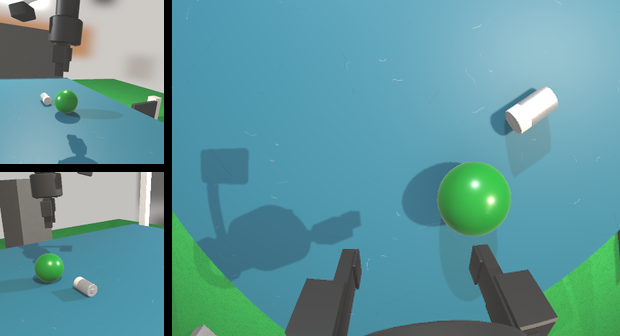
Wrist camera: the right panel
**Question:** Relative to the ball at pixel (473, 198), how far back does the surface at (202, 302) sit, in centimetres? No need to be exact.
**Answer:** 134

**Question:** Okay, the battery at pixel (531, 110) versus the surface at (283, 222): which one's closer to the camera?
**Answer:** battery at pixel (531, 110)

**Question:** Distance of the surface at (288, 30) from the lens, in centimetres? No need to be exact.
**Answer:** 20

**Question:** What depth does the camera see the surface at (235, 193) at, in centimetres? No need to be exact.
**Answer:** 25

